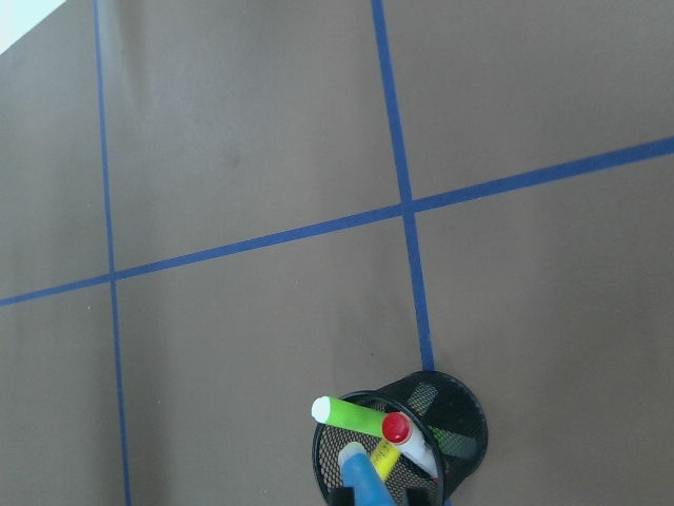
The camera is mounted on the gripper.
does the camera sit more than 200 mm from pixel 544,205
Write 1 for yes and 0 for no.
1

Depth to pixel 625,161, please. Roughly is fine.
around 310 mm

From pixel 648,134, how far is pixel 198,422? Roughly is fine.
around 473 mm

